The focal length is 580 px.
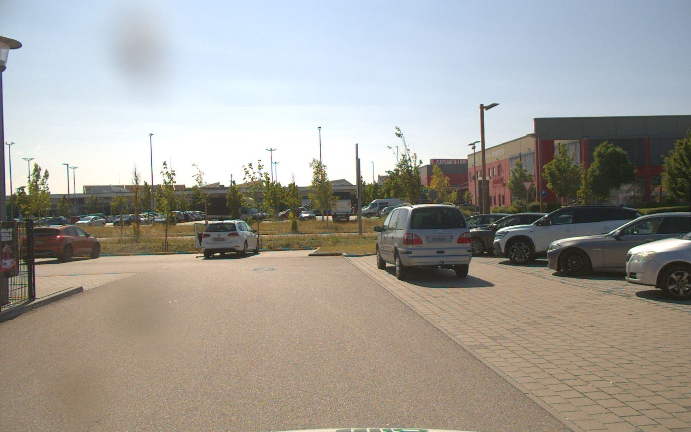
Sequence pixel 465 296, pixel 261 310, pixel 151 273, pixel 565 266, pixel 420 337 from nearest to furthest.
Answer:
pixel 420 337, pixel 261 310, pixel 465 296, pixel 565 266, pixel 151 273

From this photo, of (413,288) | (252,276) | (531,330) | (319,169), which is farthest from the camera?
(319,169)

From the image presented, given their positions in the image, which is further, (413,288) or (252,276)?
(252,276)

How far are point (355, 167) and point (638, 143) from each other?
49.5 meters

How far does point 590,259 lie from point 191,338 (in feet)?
32.7

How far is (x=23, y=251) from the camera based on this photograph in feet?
30.5

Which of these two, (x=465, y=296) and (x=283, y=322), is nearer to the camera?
(x=283, y=322)

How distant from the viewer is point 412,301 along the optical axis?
34.7ft

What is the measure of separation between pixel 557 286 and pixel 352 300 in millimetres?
4600

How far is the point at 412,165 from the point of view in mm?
33214

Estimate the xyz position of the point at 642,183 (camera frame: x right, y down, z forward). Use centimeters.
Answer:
(3714, -352, 7400)

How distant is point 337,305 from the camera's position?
9947 millimetres

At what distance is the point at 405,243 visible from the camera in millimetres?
13644

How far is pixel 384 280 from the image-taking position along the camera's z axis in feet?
45.2

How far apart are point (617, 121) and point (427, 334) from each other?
243 feet

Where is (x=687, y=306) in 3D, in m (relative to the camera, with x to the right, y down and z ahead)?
(5.30, 1.41, 9.17)

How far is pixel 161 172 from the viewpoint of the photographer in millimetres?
32892

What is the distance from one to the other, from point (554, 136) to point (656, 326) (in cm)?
6856

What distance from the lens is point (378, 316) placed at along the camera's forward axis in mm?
8789

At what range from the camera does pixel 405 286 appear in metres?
12.6

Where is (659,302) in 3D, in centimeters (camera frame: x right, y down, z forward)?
(513, 143, 967)

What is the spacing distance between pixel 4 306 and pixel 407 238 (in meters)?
8.16

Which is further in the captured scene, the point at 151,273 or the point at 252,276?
the point at 151,273
